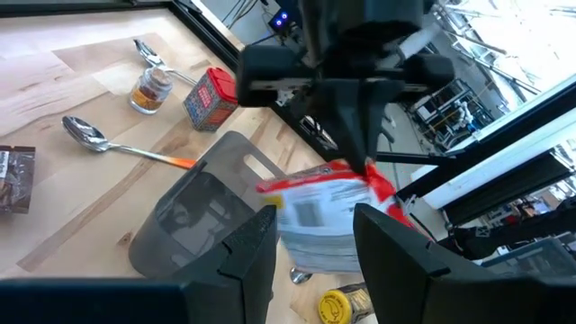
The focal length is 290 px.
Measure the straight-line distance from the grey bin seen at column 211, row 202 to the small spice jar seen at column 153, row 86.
171 mm
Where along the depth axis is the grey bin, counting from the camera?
399 mm
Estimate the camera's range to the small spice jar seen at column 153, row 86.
384 mm
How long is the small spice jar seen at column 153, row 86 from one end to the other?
66 mm
